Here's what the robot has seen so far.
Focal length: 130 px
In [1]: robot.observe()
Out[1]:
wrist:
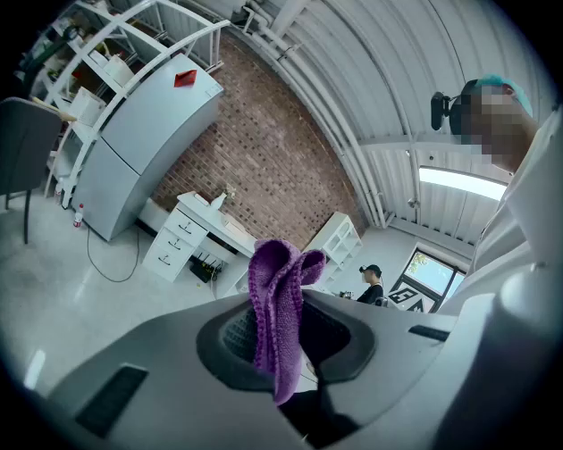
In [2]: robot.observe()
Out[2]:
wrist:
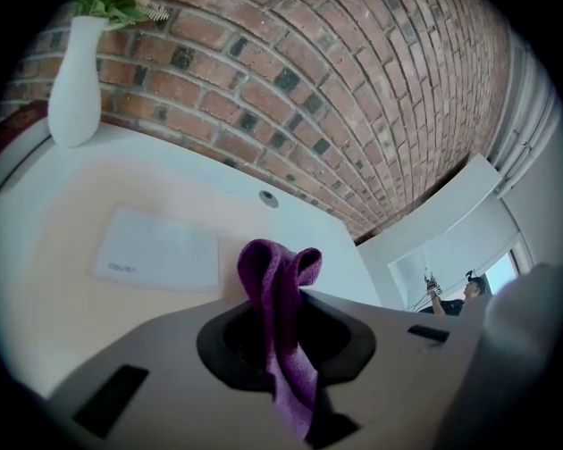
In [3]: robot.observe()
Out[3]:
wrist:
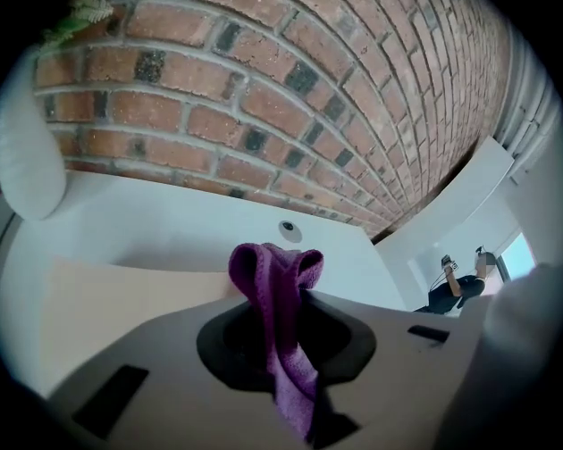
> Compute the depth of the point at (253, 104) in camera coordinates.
16 centimetres
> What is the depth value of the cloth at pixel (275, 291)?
8 centimetres
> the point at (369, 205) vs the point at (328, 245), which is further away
the point at (369, 205)
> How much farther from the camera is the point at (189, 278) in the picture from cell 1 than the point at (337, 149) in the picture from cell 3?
108 centimetres
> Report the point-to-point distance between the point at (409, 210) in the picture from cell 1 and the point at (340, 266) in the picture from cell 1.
190 centimetres
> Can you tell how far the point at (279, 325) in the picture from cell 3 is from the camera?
8 centimetres
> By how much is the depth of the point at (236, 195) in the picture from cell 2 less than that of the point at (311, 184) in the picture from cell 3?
5 centimetres
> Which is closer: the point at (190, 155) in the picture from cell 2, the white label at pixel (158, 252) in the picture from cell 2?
the white label at pixel (158, 252) in the picture from cell 2
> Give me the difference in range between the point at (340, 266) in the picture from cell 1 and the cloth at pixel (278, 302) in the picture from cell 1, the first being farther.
249 centimetres
